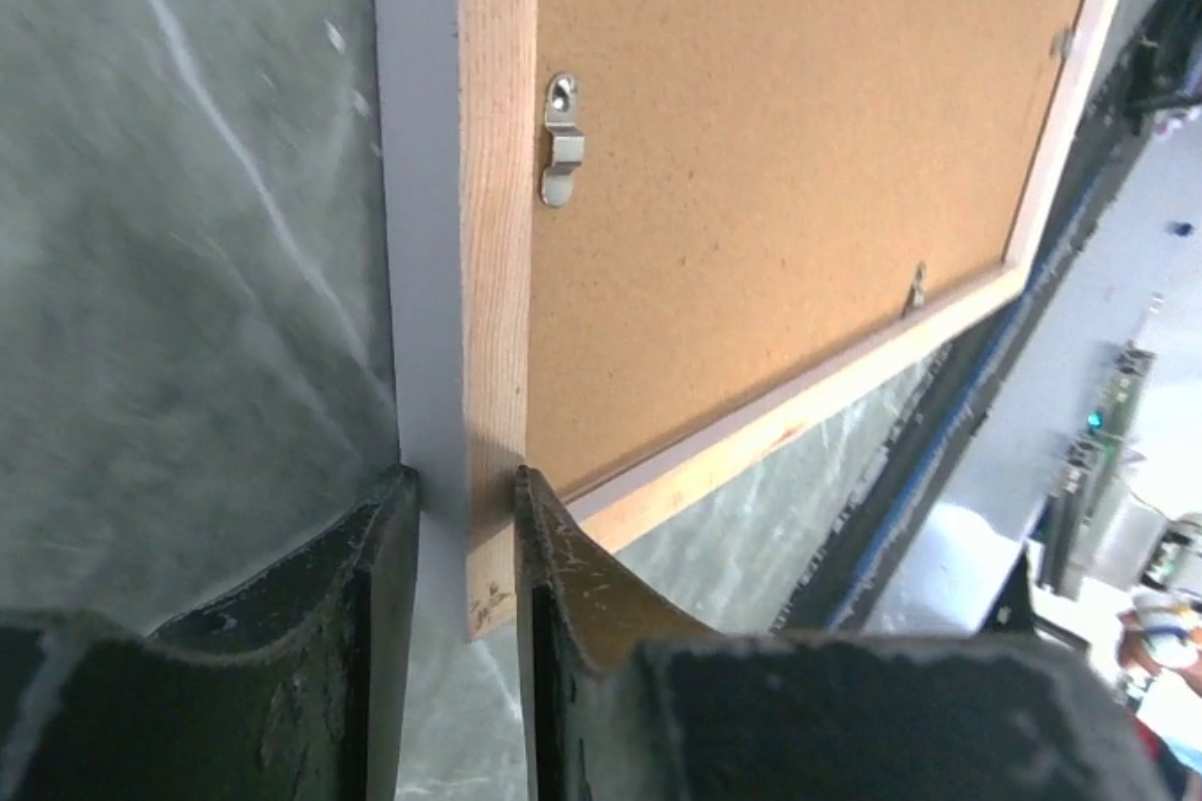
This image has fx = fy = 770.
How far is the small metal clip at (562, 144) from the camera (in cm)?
13.9
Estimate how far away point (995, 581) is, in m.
0.739
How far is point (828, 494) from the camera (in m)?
0.331
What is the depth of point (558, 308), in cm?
15.7
